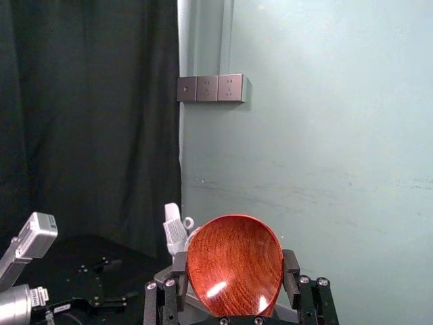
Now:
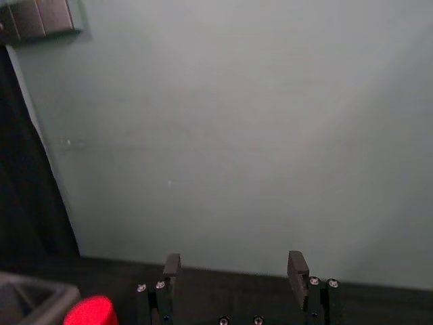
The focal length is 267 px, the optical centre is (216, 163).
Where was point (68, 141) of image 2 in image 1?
[202, 181]
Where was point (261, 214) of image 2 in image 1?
[366, 290]
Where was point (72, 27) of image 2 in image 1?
[240, 100]
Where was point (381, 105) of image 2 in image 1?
out of view
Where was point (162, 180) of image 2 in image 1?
[275, 233]
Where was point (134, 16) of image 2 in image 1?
[291, 101]
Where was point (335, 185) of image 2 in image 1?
out of view
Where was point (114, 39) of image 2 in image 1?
[268, 113]
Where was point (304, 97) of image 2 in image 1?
out of view
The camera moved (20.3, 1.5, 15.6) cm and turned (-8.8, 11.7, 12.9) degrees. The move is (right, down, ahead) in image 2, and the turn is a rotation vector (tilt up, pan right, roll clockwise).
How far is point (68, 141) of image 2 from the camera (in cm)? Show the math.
Same point in image 1: (202, 181)
Lens distortion: small
Corrected for the turn = (202, 181) rotated by (8.8, -11.7, -12.9) degrees = (146, 149)
Shift in x = 146 - 68 = 78 px
Pixels from centre = 146 - 216 = -70 px
Depth = (focal length * move right - pixels from centre * move ahead) / shift = (267 * 20.3 - (-70) * 15.6) / 78 = (5420.1 - (-1092)) / 78 = 6512.1 / 78 = 83.5 cm
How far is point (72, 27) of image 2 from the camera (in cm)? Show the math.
Same point in image 1: (240, 100)
Lens distortion: small
Corrected for the turn = (240, 100) rotated by (8.8, -11.7, -12.9) degrees = (165, 56)
Shift in x = 165 - 72 = 93 px
Pixels from centre = 165 - 216 = -51 px
Depth = (focal length * move right - pixels from centre * move ahead) / shift = (267 * 20.3 - (-51) * 15.6) / 93 = (5420.1 - (-795.6)) / 93 = 6215.7 / 93 = 66.8 cm
